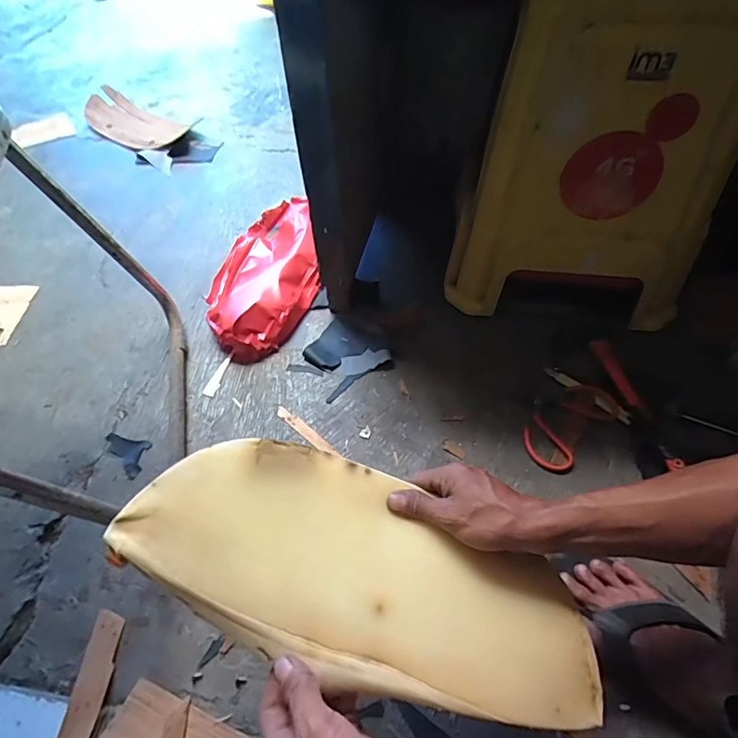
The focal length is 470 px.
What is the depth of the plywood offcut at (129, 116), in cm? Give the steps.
Edge pixels: (87, 99), (174, 142)
Actual span ≈ 23.7 cm
Span in the image = √((174 - 87)² + (142 - 99)²) = 97 px
Distance = focal length · actual span / span in the image = 470 · 23.7 / 97 = 114.8 cm
